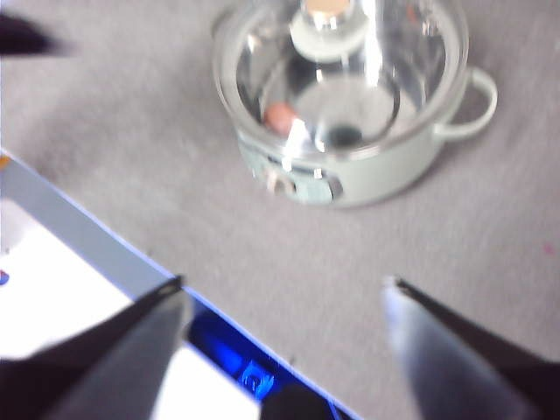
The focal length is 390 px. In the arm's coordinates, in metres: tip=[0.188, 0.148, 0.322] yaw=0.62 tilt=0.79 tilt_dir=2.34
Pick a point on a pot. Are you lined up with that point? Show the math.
Pot: pixel (367, 179)
Spot straight below the gripper: (327, 350)
Gap right in the image ≈ 0.048 m
Gap up in the image ≈ 0.149 m
Image right, in the arm's axes = (cos(yaw), sin(yaw)) = (cos(0.62), sin(0.62)) = (0.814, 0.581)
Image up, in the arm's axes = (-sin(yaw), cos(yaw)) = (-0.581, 0.814)
Move = gap right · image right + gap up · image up = 0.048 · (0.814, 0.581) + 0.149 · (-0.581, 0.814) = (-0.047, 0.149) m
New position = tip + move = (0.188, 0.148) + (-0.047, 0.149) = (0.141, 0.297) m
Length of the move = √((-0.047)² + 0.149²) = 0.156 m
Lined up (within 0.02 m)? 0.156 ≥ 0.02, so no
